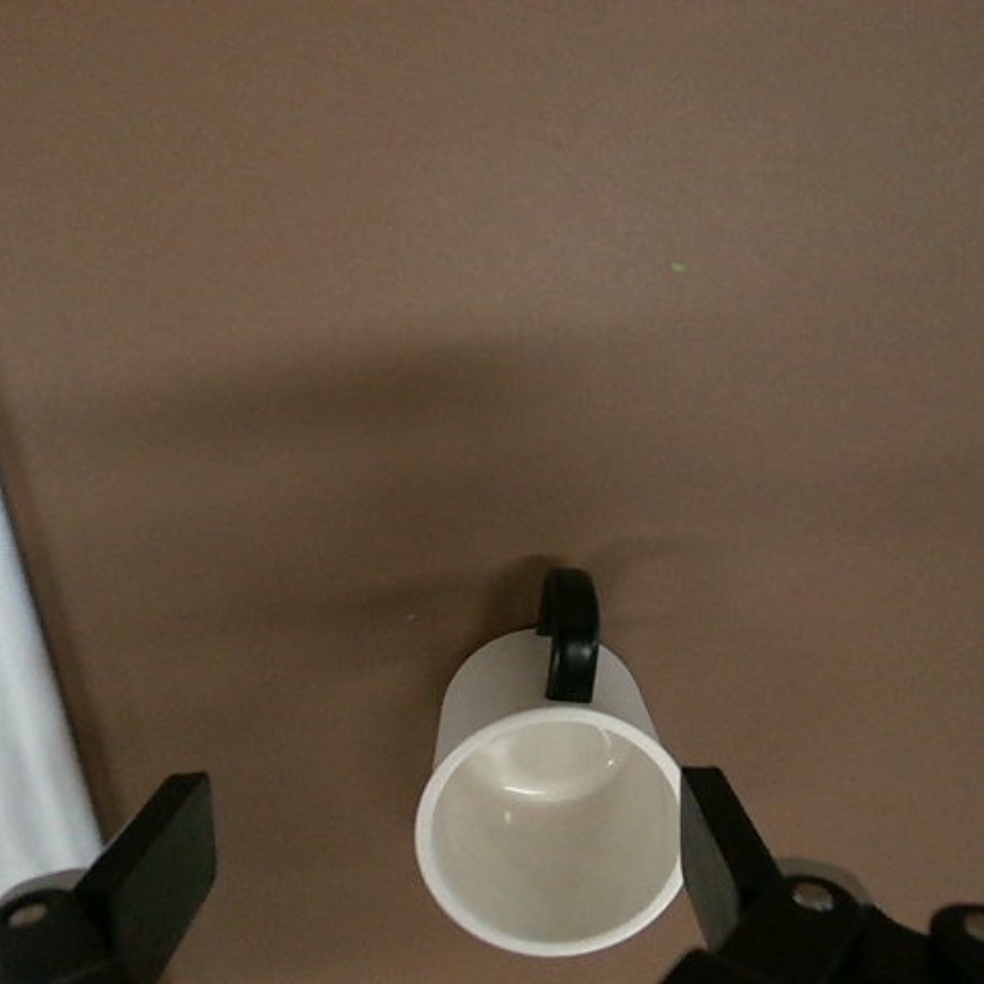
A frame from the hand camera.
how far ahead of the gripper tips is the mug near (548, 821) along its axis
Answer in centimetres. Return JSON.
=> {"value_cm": 18.0}
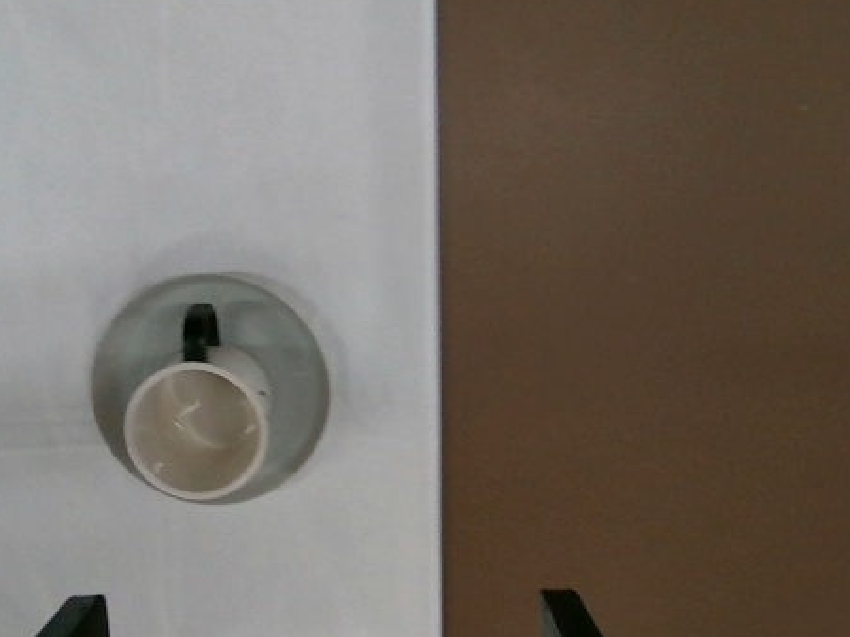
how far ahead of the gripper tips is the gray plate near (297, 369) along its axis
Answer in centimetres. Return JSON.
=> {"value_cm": 41.0}
